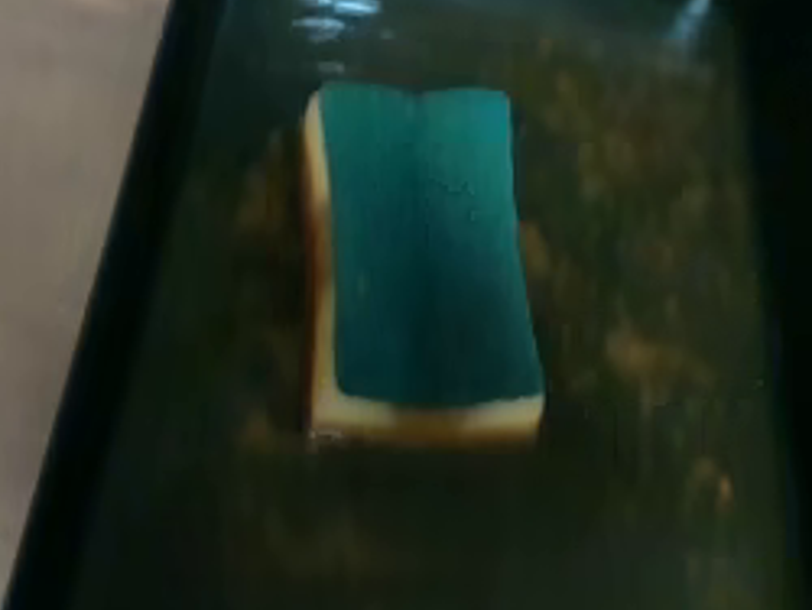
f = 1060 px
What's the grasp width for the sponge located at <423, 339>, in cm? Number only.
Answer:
5.2
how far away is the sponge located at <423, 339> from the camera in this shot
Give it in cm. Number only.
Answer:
25.2
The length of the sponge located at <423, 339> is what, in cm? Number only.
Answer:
9.1
